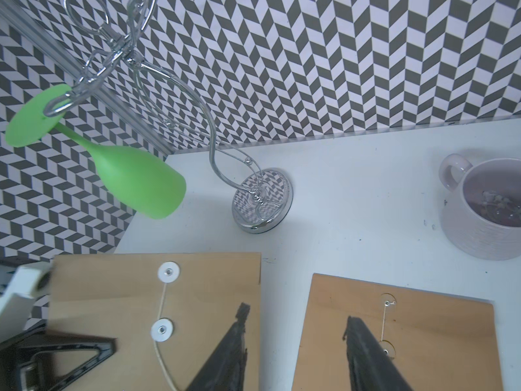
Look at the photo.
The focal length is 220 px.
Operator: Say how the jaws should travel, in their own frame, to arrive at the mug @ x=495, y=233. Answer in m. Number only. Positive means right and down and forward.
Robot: 0.234, 0.048, 0.143
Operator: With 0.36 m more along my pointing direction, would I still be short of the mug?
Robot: no
